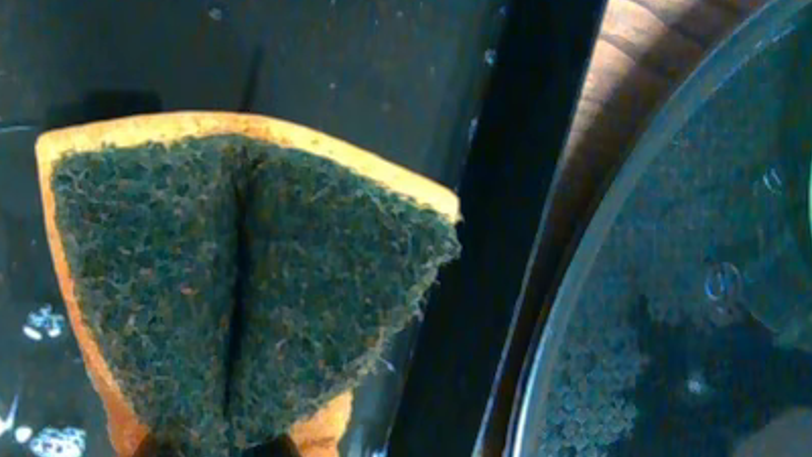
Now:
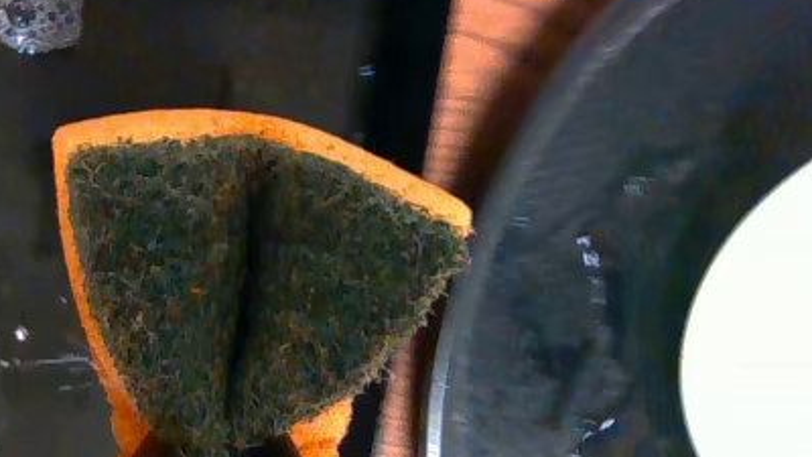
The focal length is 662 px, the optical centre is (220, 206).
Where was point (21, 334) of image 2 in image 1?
hidden
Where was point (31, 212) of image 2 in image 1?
hidden
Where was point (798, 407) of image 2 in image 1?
out of view
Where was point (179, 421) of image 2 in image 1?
on the gripper
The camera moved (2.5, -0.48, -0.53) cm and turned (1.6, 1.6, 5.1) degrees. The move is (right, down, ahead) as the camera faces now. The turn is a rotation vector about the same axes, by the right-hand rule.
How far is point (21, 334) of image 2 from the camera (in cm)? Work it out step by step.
Same point in image 1: hidden, so can't triangulate
Depth ≈ 18.6 cm
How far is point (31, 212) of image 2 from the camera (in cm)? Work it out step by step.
Same point in image 1: hidden, so can't triangulate
Depth ≈ 18.4 cm
